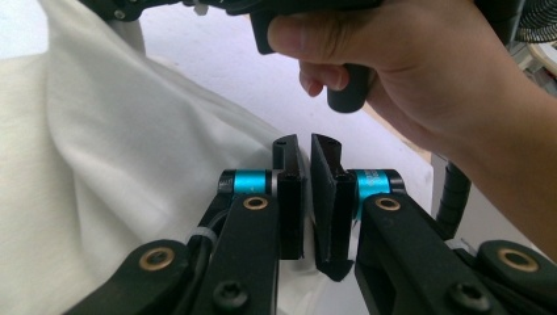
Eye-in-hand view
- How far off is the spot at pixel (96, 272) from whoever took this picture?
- 4.1 in
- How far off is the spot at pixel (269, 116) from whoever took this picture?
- 9.1 in
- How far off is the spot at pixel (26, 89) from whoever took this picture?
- 6.0 in
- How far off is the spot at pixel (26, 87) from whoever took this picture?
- 6.0 in
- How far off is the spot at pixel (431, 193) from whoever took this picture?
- 10.9 in
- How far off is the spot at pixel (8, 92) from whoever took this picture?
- 5.8 in
